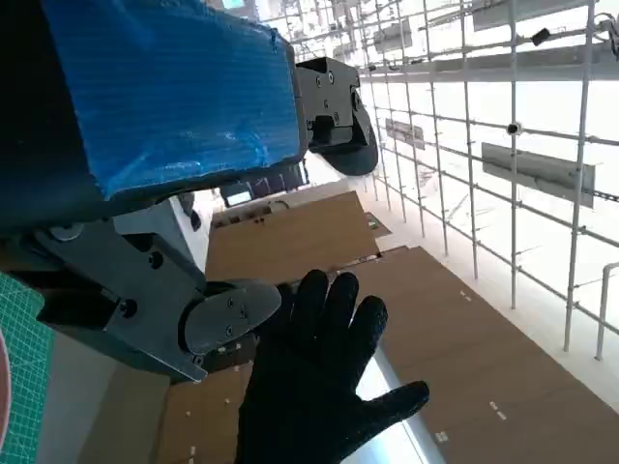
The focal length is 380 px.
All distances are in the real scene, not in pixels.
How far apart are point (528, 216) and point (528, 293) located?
0.64 meters

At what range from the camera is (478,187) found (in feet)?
11.76

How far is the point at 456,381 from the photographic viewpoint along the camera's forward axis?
2.17 m

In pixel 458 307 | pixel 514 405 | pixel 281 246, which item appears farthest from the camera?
pixel 281 246

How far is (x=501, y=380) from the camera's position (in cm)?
211.6

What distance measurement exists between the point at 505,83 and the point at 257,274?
2.75 meters

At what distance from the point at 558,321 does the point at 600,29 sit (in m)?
1.94

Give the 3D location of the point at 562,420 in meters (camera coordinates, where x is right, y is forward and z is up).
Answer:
(1.256, 1.856, -0.923)

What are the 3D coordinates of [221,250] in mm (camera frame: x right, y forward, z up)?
(-977, 4295, -186)

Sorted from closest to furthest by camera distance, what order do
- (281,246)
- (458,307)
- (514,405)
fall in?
(514,405) → (458,307) → (281,246)

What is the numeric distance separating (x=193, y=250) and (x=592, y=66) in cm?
250.6

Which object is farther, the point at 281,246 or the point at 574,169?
the point at 281,246

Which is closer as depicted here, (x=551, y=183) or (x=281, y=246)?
(x=551, y=183)

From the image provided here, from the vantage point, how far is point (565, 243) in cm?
281.4

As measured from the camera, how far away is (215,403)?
246.5 cm

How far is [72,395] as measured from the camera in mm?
1647

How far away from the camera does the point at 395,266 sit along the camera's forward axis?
3.31 metres

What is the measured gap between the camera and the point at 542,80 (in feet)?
8.47

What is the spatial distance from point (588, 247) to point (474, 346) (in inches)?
45.15

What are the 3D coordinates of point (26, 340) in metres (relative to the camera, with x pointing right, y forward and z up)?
(-0.332, 0.442, -0.125)

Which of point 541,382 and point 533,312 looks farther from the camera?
point 533,312

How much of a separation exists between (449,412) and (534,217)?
73.18 inches

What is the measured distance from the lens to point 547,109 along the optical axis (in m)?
2.64
